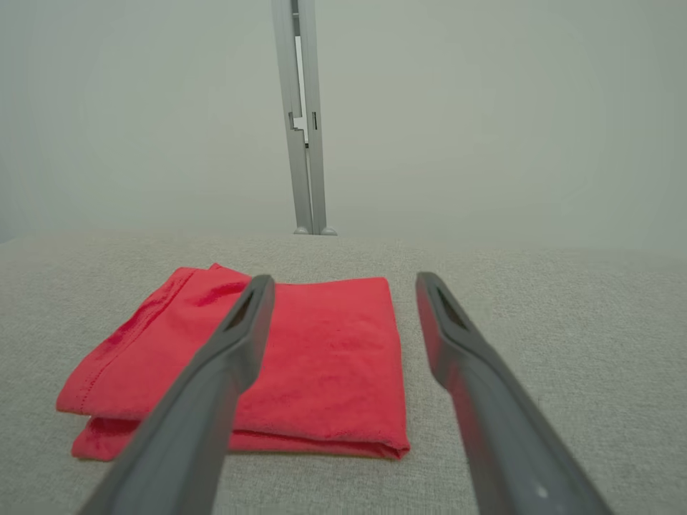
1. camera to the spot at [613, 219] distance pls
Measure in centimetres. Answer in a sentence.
Relative to the camera, the spot at [613, 219] sits at a depth of 74.8 centimetres.
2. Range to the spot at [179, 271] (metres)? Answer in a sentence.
The distance between the lens and the spot at [179, 271] is 0.341 metres.
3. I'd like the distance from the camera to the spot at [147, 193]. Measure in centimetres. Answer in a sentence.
The range from the camera to the spot at [147, 193] is 88.8 centimetres.
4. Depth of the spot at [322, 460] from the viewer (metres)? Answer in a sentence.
The distance between the lens and the spot at [322, 460] is 0.215 metres.
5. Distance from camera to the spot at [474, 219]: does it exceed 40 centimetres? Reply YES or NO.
YES
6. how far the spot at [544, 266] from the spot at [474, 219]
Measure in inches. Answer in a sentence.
A string stretched from the spot at [544, 266] to the spot at [474, 219] would measure 15.6 inches.
